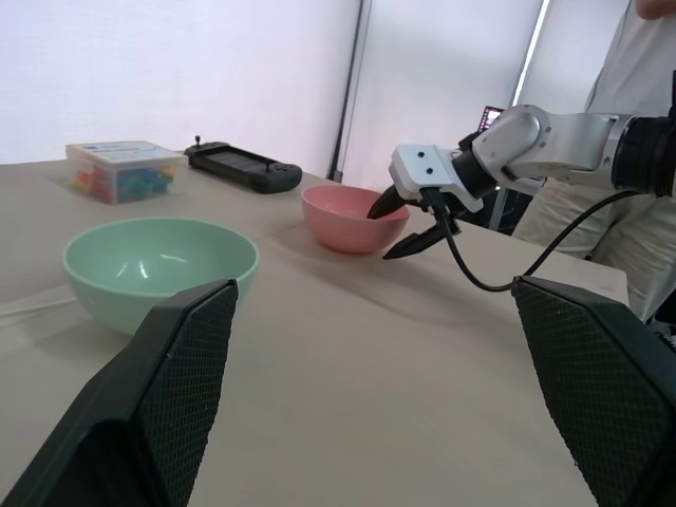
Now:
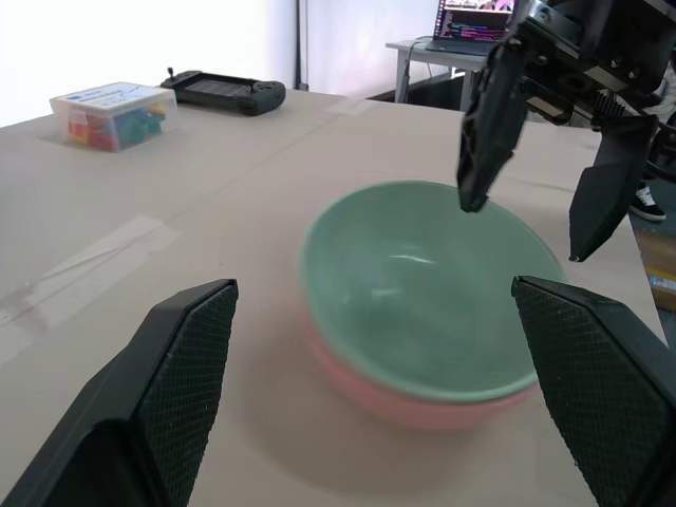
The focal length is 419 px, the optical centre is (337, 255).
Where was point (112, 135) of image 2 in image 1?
[112, 188]
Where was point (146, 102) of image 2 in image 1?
[155, 163]
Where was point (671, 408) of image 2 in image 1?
on the gripper
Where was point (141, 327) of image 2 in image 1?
on the gripper
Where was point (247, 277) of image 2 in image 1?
hidden
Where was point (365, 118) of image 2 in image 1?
hidden
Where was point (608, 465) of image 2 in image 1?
on the gripper
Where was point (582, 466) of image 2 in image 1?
on the gripper
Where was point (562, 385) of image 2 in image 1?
on the gripper
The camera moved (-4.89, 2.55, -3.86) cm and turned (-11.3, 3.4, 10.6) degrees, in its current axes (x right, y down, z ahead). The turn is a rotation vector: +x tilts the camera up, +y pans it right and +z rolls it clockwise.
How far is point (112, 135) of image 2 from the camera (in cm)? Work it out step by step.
In image 1: (112, 188)
Lens distortion: small
Corrected for the turn = (112, 188) rotated by (11.3, -3.4, -10.6) degrees = (51, 145)
Disparity in x = 51 - 112 = -61 px
Pixels from centre = 51 - 337 = -286 px
Depth = (focal length * move right - pixels from centre * move ahead) / disparity = (419 * (-4.89) - (-286) * (-3.86)) / (-61) = (-2048.91 - 1103.96) / (-61) = -3152.87 / (-61) = 51.7 cm
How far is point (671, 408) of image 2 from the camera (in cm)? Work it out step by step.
In image 1: it moves with the camera, so can't triangulate
Estimated depth ~ 5.5 cm
